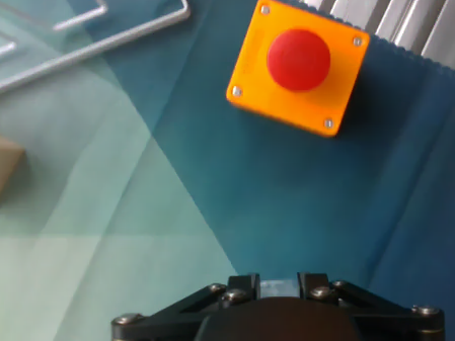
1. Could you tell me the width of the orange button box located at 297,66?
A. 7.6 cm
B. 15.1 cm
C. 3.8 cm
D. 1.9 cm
A
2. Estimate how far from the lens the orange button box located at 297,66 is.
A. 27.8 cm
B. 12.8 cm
A
